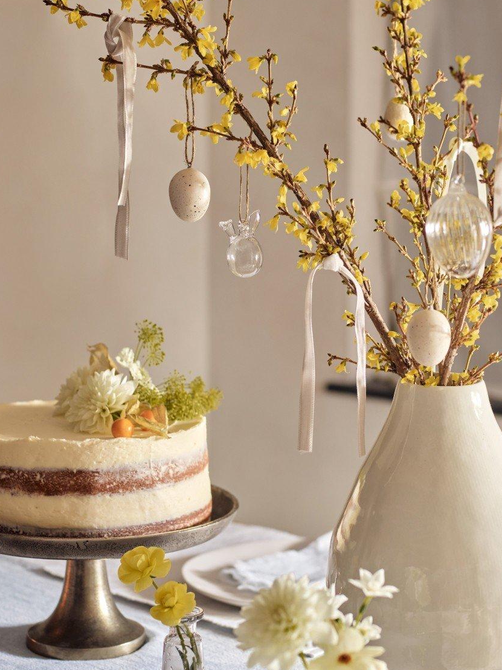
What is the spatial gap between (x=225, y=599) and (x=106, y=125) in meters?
2.13

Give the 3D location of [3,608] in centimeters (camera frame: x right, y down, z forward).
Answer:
(-29, 33, 136)

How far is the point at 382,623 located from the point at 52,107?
94.0 inches

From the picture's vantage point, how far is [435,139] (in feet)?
10.1

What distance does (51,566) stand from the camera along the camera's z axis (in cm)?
151

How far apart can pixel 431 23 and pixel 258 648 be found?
2592 mm

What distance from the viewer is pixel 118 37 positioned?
1.02 meters

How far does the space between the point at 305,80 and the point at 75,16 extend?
7.89ft

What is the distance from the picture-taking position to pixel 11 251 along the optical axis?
3.03 m

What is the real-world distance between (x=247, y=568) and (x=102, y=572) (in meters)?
0.22

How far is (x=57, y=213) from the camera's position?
10.2 ft

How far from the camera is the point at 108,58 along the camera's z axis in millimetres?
1033

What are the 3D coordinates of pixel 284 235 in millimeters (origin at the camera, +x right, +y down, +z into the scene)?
(98, -289, 3281)

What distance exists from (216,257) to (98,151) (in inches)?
21.8

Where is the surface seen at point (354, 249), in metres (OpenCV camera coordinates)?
(0.09, -0.07, 0.99)

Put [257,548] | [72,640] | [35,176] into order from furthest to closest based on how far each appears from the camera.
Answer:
[35,176], [257,548], [72,640]

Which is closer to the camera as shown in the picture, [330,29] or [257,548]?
[257,548]

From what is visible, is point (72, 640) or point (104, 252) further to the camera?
point (104, 252)

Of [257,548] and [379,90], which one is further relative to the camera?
[379,90]

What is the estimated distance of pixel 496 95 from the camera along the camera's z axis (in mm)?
2976

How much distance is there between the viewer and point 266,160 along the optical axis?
95 cm

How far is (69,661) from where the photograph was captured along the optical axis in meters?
1.20

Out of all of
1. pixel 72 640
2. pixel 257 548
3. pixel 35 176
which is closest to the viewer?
pixel 72 640
